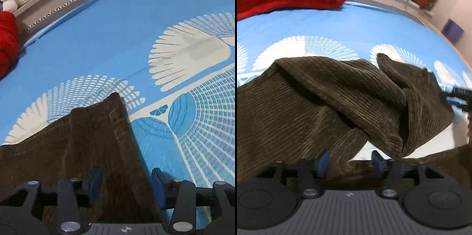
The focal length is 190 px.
Find the real distance, not the image one, between the surface at (176, 141) and the pants located at (88, 139). Use cm. Answer: 10.4
Which sits in front relative to the camera, the surface at (176, 141) or the pants located at (88, 139)? Answer: surface at (176, 141)
Determine whether the surface at (25, 97) is located at a distance greater than 20cm from the camera. Reply YES or NO. Answer: YES
Is the surface at (95, 1) further away from the camera than the surface at (190, 142)? Reply YES or NO. Answer: YES
For my depth test, please say which of the surface at (4, 20) and the surface at (131, 74) is the farther object. Answer: surface at (4, 20)
How much is the distance from the surface at (190, 142) to the surface at (25, 97)? Use cm. Answer: 36.7
How far off is the surface at (96, 160) from whoever took this picture? Use cm. Answer: 20.6
